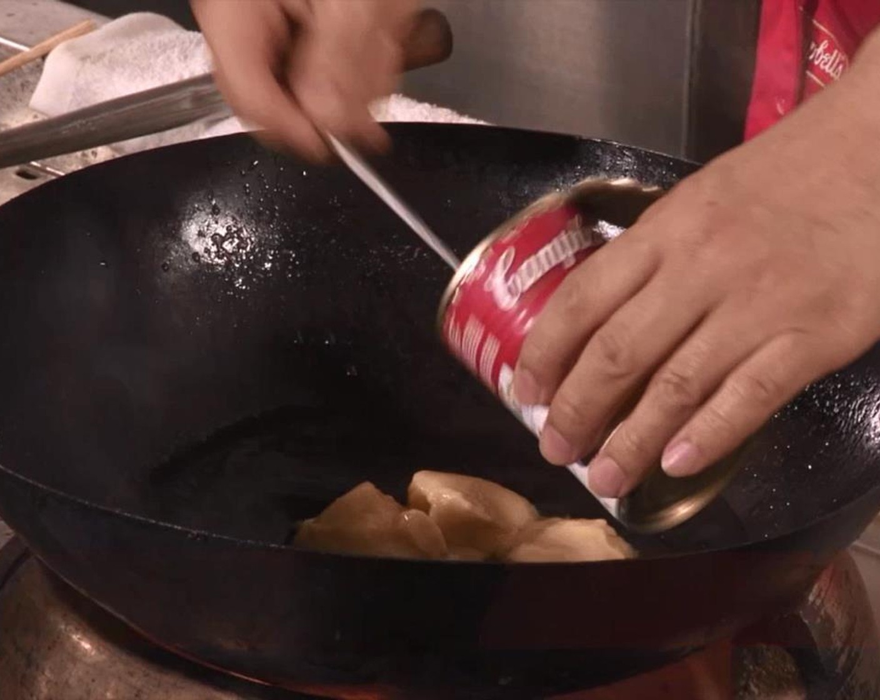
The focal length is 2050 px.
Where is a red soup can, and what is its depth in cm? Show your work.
Location: (519, 300)
Edges: (511, 219), (654, 530)
Apparent size = √((654 − 511)² + (530 − 219)²) = 342 px
True size ≈ 9.4 cm
Distance from the camera = focal length × true size ÷ apparent size = 2050 × 9.4 ÷ 342 = 56.3 cm
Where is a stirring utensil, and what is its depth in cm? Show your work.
Location: (392, 199)
Edges: (325, 134), (457, 267)
Apparent size = √((457 − 325)² + (267 − 134)²) = 187 px
True size ≈ 6.0 cm
Distance from the camera = focal length × true size ÷ apparent size = 2050 × 6.0 ÷ 187 = 65.8 cm
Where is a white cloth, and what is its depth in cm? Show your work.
Location: (160, 65)
Edges: (47, 62), (477, 122)
Apparent size = √((477 − 47)² + (122 − 62)²) = 434 px
True size ≈ 20.1 cm
Distance from the camera = focal length × true size ÷ apparent size = 2050 × 20.1 ÷ 434 = 94.9 cm
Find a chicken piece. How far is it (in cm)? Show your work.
Location: (371, 527)
Edges: (304, 522), (442, 534)
Apparent size = √((442 − 304)² + (534 − 522)²) = 139 px
True size ≈ 4.3 cm
Distance from the camera = focal length × true size ÷ apparent size = 2050 × 4.3 ÷ 139 = 63.4 cm
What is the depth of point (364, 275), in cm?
74.0
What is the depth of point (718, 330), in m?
0.523
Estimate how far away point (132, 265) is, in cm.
71.1
